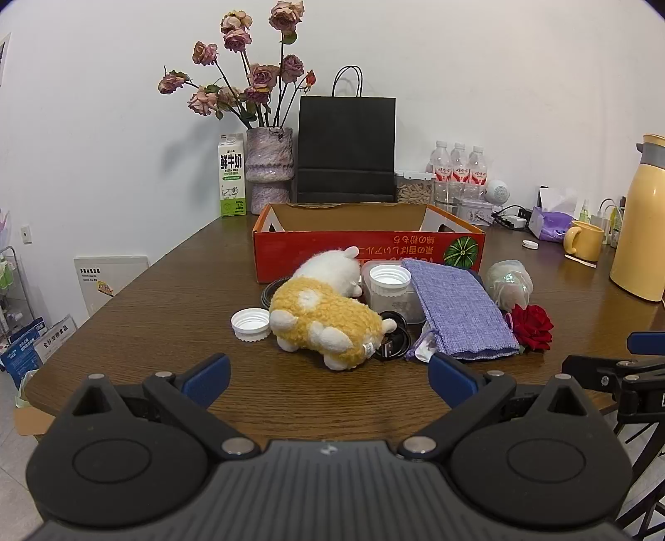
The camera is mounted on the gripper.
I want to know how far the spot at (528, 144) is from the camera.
816 millimeters.
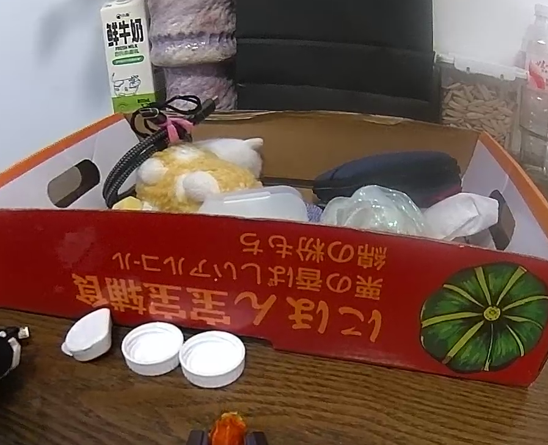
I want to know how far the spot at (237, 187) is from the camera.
292 millimeters.
